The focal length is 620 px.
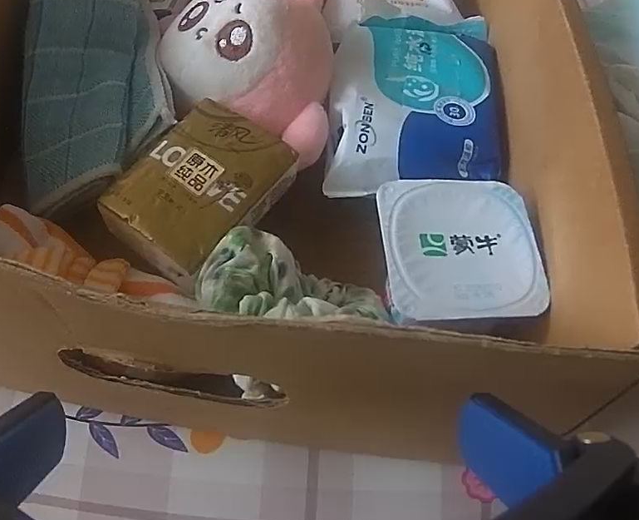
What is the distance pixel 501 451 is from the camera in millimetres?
119

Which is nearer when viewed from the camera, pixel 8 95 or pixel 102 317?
pixel 102 317

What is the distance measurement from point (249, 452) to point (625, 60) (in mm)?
275

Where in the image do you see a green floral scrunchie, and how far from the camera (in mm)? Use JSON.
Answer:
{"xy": [274, 278], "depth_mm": 235}

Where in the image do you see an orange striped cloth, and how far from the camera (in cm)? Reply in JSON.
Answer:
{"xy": [58, 257], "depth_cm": 25.1}

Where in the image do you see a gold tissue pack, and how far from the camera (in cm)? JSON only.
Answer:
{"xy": [195, 186], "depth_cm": 25.6}

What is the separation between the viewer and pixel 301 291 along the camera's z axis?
0.810ft

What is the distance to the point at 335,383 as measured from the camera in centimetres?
19.0

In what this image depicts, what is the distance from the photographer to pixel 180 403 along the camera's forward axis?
0.761 ft

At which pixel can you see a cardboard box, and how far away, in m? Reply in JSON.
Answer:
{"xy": [125, 336], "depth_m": 0.176}

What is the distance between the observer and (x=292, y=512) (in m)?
0.247

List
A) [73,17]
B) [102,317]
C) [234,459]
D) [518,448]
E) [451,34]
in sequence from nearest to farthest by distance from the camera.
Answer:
1. [518,448]
2. [102,317]
3. [234,459]
4. [73,17]
5. [451,34]

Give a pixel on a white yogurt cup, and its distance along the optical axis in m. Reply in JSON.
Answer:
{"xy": [461, 249], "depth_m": 0.237}

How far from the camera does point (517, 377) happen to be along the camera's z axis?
0.171 meters

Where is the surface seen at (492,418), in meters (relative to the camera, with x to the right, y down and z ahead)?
(0.036, 0.033, 0.124)

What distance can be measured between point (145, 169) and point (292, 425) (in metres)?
0.124

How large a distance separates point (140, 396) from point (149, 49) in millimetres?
186

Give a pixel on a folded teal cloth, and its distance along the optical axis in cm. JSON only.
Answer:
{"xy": [83, 70], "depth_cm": 30.0}

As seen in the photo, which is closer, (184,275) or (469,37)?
(184,275)

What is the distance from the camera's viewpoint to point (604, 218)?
0.197 meters

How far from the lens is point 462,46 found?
33.4 centimetres

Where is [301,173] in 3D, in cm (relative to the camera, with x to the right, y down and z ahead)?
(-0.9, -4.4, 31.5)

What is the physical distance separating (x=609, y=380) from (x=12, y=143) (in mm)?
305
